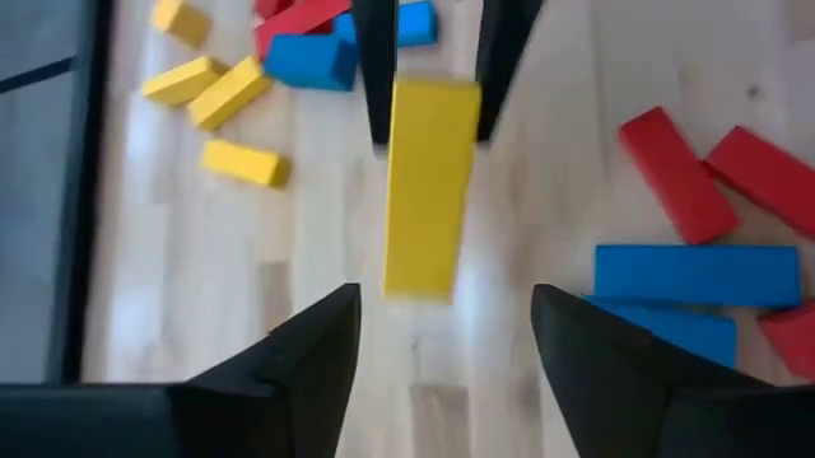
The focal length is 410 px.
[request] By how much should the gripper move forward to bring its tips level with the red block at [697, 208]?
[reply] 10.9 centimetres
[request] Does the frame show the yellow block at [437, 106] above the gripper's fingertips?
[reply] yes
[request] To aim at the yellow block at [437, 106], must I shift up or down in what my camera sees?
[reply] up
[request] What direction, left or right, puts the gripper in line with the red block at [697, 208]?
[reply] right
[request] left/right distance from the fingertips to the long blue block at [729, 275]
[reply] 14.9 centimetres to the right
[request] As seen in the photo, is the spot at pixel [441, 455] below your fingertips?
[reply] yes
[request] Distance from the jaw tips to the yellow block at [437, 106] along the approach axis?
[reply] 2.7 centimetres
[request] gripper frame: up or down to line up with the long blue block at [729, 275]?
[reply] down
